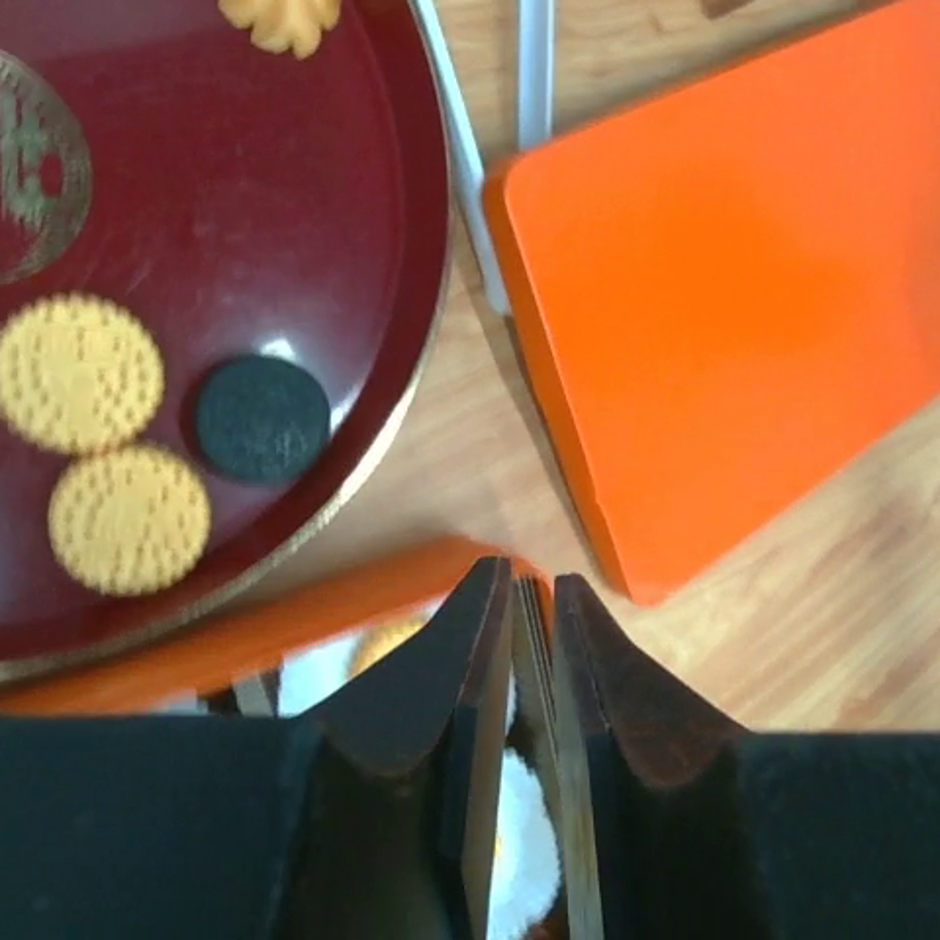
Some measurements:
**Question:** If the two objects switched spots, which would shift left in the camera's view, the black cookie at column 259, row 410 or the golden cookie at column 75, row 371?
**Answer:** the black cookie

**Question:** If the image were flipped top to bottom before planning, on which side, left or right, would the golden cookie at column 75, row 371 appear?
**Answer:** left

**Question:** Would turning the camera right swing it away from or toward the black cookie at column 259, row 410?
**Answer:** away from

